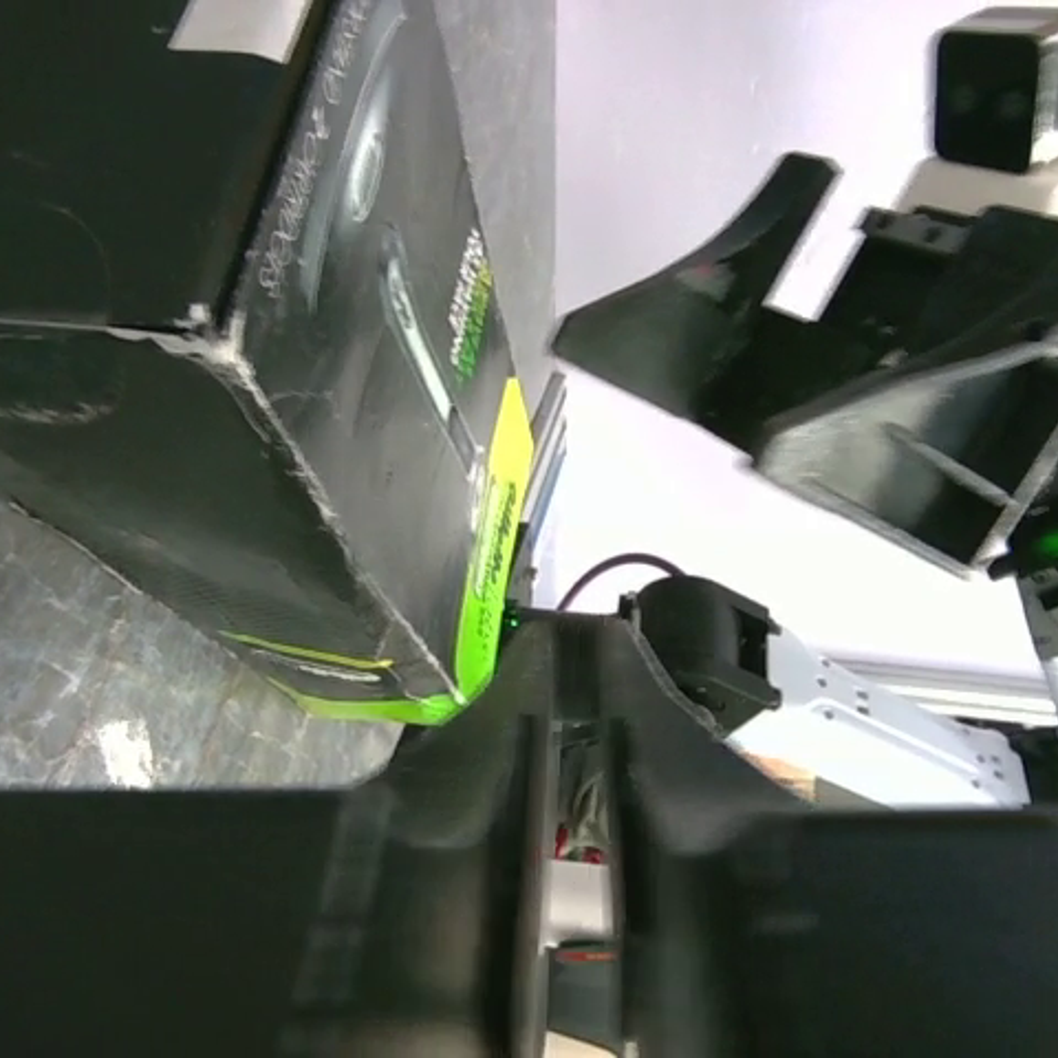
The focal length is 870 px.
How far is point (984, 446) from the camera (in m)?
0.23
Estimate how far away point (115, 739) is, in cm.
16.3
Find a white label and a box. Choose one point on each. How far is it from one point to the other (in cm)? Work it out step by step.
White label: pixel (217, 34), depth ≈ 10.1 cm
Box: pixel (184, 296), depth ≈ 8.6 cm
Difference in the image plane ≈ 3.6 cm
Depth difference = 10.1 − 8.6 = 1.5 cm
Straight-line distance = √(difference in the image plane² + depth difference²) = √(3.6² + 1.5²) = 3.9 cm
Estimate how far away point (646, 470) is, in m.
0.78
